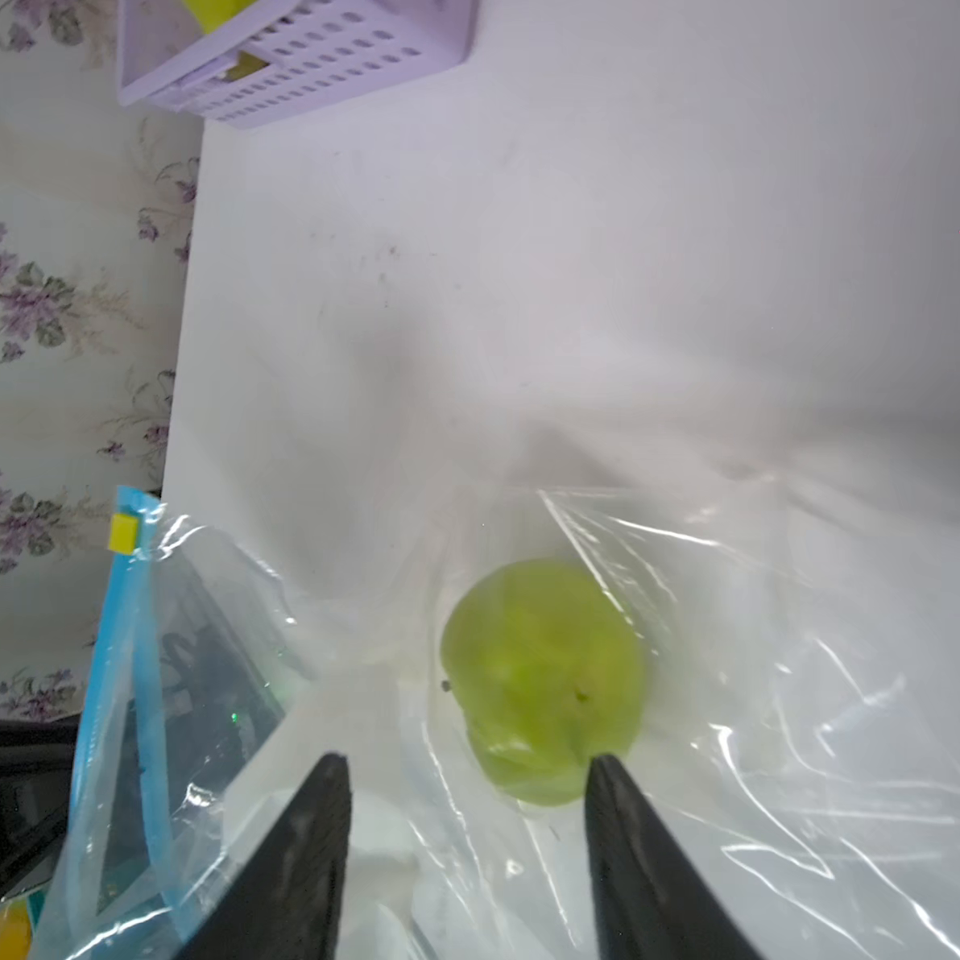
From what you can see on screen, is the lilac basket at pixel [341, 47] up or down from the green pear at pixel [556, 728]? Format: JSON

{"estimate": "up"}

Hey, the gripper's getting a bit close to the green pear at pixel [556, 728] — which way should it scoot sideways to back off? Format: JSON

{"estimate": "left"}

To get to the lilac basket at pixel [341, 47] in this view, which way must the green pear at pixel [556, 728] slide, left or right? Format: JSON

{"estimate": "left"}

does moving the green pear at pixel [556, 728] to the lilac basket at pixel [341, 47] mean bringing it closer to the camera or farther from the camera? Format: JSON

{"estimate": "farther"}

